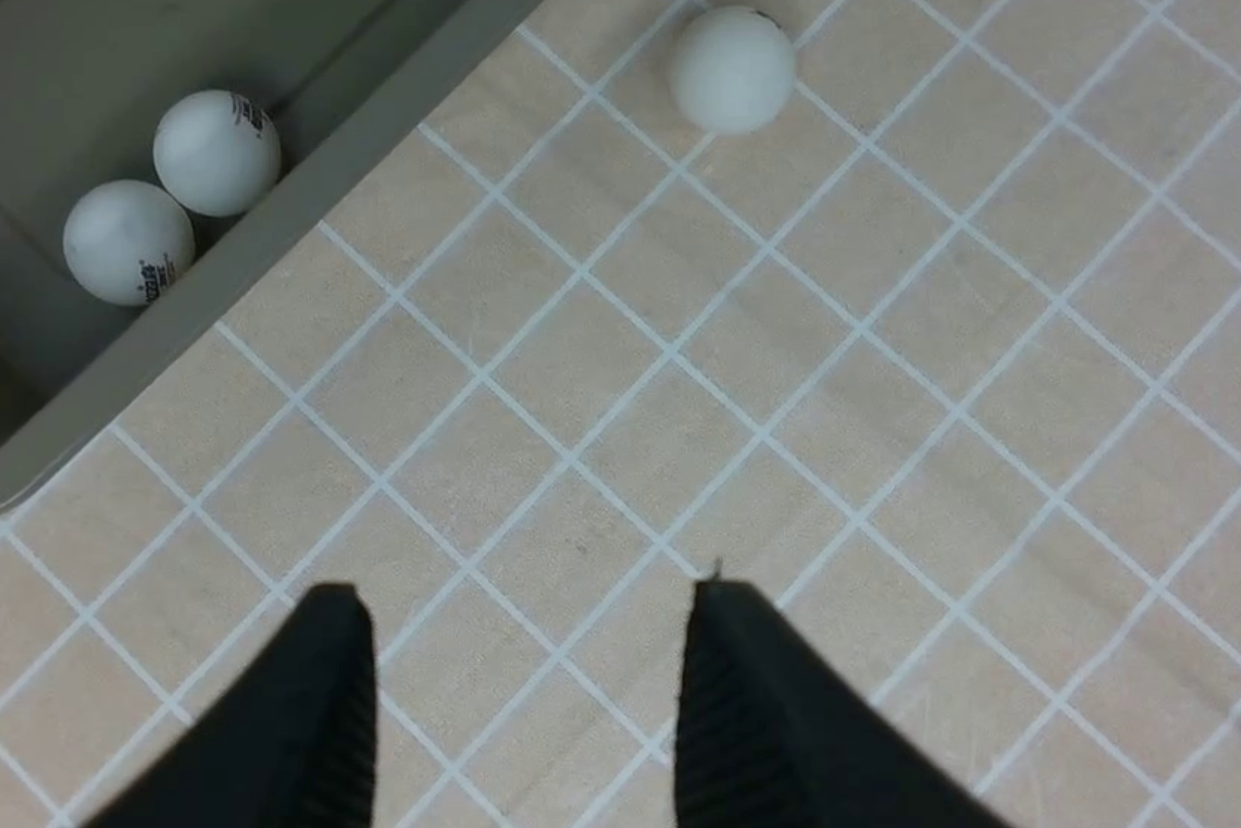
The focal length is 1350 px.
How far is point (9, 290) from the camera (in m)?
0.457
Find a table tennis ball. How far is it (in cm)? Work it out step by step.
Pixel: (127, 226)
Edge pixels: (82, 286), (171, 197)
Size in pixels = √((171 - 82)² + (286 - 197)²) = 126 px
Actual size ≈ 4.0 cm
Depth = focal length × actual size / size in pixels = 1350 × 4.0 / 126 = 42.9 cm
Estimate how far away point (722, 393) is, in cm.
43.7
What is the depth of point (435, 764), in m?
0.422
